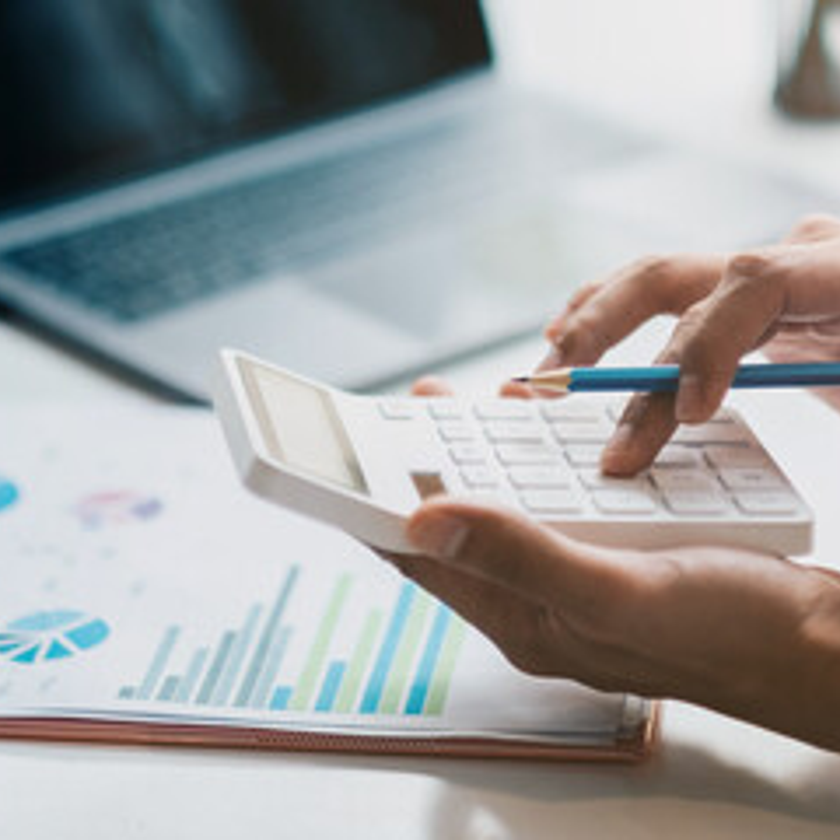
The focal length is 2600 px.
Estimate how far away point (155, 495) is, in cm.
84.0
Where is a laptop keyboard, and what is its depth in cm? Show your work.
Pixel: (285, 215)
Edge pixels: (33, 278), (586, 145)
Span in pixels = √((586 - 33)² + (278 - 145)²) = 569 px
Physical span ≈ 22.5 cm
Depth = focal length × physical span / span in pixels = 2600 × 22.5 / 569 = 102.8 cm
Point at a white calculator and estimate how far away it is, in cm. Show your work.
Pixel: (495, 463)
Edge pixels: (222, 421), (810, 512)
Span in pixels = √((810 - 222)² + (512 - 421)²) = 595 px
Physical span ≈ 16.3 cm
Depth = focal length × physical span / span in pixels = 2600 × 16.3 / 595 = 71.2 cm
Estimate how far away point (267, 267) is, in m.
0.989
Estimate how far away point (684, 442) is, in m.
0.739
